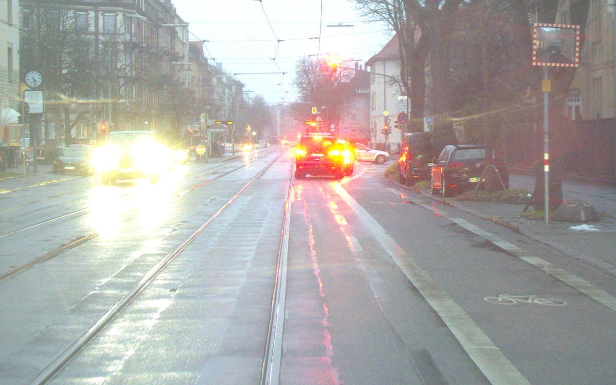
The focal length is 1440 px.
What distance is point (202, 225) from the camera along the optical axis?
24.8 meters

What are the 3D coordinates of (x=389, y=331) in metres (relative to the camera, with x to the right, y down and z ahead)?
(0.65, 1.11, 11.53)

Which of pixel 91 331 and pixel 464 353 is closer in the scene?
pixel 464 353

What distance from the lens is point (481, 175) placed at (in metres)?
37.6

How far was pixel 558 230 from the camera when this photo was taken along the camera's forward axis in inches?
939

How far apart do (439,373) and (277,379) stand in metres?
1.07

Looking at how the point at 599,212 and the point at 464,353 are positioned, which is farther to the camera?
the point at 599,212

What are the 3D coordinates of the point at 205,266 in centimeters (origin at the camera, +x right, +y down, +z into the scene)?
(-122, 88, 1710)

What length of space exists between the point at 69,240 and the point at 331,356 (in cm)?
1179

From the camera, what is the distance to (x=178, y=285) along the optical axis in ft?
48.5

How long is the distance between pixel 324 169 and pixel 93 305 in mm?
44057

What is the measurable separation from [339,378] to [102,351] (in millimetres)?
1965

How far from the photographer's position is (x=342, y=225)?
24.9 meters

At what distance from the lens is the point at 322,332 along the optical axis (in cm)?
1133

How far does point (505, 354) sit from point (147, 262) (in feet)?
26.3

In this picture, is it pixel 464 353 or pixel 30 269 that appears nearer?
pixel 464 353

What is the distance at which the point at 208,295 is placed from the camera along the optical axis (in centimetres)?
1388

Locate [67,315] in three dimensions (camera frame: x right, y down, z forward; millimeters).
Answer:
(-2077, 1058, 12448)

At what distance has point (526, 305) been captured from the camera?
44.5 ft

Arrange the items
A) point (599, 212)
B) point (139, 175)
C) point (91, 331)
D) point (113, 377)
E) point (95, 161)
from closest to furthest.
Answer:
point (113, 377), point (91, 331), point (599, 212), point (139, 175), point (95, 161)

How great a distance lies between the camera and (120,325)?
11915mm

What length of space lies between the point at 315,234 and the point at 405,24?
44716mm

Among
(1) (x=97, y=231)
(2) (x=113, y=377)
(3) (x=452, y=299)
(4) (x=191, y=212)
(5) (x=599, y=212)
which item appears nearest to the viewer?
(2) (x=113, y=377)
